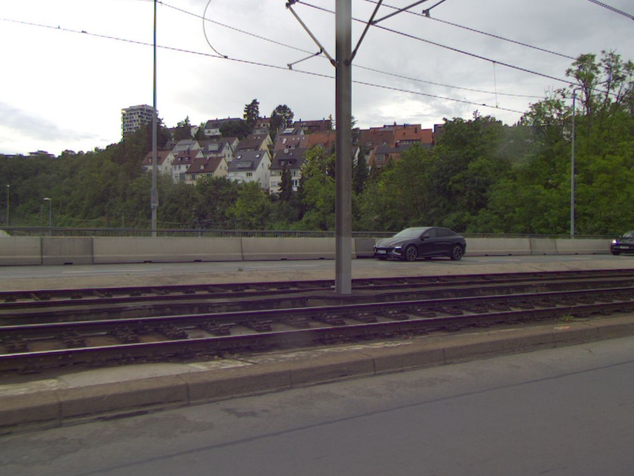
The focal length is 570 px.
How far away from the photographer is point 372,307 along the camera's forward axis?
10.1 meters

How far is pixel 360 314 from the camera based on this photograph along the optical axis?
31.0ft

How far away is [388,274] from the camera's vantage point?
1554cm

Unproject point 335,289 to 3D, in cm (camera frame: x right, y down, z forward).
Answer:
(32, 92, 1080)

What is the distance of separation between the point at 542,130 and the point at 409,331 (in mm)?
59842

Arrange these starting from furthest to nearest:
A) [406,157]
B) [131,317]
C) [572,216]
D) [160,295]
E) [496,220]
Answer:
[406,157] > [496,220] > [572,216] > [160,295] > [131,317]

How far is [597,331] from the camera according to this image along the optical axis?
8294mm

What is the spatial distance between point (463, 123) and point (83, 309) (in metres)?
61.3

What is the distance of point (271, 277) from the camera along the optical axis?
13.4 m

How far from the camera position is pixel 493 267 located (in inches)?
705

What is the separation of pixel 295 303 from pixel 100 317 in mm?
3147

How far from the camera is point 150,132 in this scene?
22.6m

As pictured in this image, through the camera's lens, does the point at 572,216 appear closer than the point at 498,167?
Yes

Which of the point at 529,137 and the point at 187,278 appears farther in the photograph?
the point at 529,137

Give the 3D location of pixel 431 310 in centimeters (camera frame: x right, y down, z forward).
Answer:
(194, 120, 1016)

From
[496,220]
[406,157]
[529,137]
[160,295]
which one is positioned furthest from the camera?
[529,137]

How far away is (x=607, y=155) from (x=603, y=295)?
38612mm

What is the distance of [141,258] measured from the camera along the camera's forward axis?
64.7ft

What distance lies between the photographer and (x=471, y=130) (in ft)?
217

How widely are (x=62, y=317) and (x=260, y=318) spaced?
2885 mm

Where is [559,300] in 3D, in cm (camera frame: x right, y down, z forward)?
(425, 105, 1075)

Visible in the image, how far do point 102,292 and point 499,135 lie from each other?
59.5 metres

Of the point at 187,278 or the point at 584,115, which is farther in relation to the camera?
the point at 584,115
